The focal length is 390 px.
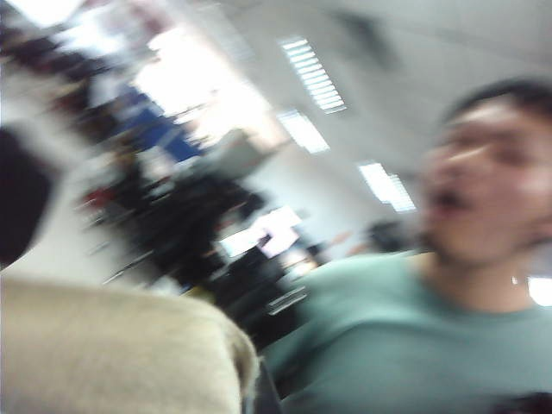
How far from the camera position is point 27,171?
0.882m

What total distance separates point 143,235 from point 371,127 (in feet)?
9.240

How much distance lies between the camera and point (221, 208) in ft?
11.931

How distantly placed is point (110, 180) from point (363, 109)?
284.6cm

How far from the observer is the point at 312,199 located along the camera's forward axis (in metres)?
7.169

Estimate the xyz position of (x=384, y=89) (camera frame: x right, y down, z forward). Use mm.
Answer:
(952, -1124, 3707)

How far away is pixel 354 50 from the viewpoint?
356.0 centimetres

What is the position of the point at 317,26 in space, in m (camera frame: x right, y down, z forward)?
(0.327, -1.730, 3.736)

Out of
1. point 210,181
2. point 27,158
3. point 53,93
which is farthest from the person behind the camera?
point 53,93

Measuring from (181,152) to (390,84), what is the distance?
10.625 ft

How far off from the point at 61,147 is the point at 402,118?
409.4cm

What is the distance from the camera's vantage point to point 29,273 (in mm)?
2492

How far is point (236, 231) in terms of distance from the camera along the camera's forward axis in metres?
4.367

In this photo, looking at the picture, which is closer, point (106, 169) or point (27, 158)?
point (27, 158)

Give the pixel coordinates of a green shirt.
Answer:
(414, 337)

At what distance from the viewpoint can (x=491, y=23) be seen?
85.24 inches

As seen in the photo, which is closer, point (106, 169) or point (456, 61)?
point (456, 61)

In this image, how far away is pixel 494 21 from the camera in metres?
2.134
